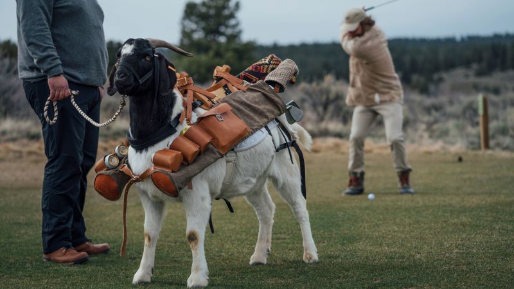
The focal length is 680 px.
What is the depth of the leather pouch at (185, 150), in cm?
506.6
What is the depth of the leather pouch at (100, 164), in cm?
549.2
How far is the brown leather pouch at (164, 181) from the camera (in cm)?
489.1
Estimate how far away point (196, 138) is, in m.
5.172
